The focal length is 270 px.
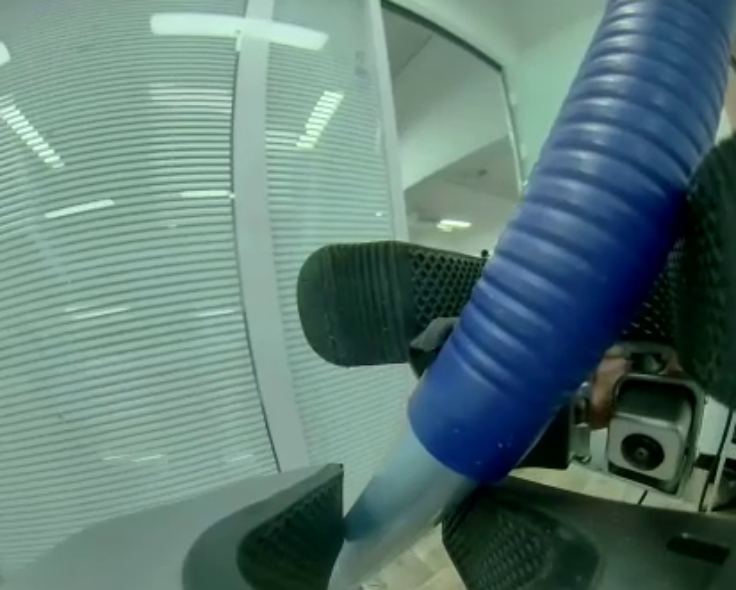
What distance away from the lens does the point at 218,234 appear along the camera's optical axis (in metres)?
0.67

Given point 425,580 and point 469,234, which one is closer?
point 425,580

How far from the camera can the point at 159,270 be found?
592 mm

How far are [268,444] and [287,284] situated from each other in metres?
0.47

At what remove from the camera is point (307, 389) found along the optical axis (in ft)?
2.48

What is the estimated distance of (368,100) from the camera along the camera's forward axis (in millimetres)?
895

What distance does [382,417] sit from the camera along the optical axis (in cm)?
87.4

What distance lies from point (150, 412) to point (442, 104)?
124.52 inches

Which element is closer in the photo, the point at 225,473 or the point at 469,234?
the point at 225,473

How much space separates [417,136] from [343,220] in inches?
105.43

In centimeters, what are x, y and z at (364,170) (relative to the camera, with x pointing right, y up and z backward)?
(-1.5, 42.1, -88.1)

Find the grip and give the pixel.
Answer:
[580, 216]

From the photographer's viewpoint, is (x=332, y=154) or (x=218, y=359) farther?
(x=332, y=154)

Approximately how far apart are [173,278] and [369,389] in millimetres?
660

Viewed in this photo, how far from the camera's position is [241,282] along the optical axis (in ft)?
2.25

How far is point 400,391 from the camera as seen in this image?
0.92 meters

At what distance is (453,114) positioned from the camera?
2.35 m

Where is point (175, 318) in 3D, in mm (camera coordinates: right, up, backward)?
(-484, -46, -605)
